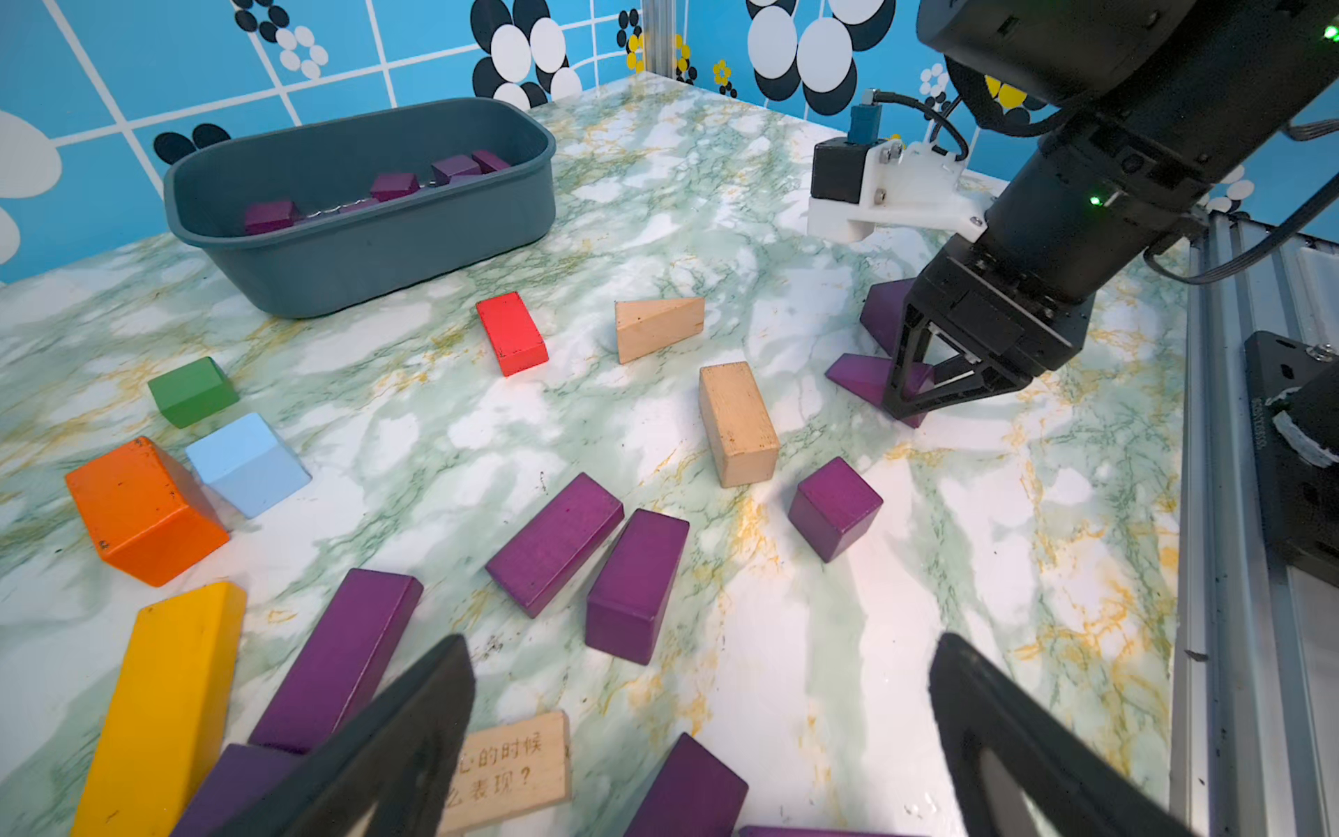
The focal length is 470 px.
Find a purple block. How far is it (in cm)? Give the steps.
Pixel: (551, 547)
Opposite edges: (533, 517), (581, 565)
Apparent span = sqrt((581 - 533)**2 + (565 - 517)**2) = 68 px
Actual span ~ 3.2 cm
Distance = focal length * actual span / apparent span = 470 * 3.2 / 68 = 22.1 cm
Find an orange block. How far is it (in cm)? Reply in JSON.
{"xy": [150, 518], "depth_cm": 19.9}
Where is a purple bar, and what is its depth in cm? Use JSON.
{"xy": [694, 797], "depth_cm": 16.3}
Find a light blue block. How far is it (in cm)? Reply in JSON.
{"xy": [244, 460], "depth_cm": 21.8}
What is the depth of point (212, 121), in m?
0.400
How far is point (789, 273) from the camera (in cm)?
38.4
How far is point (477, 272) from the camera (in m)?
0.372
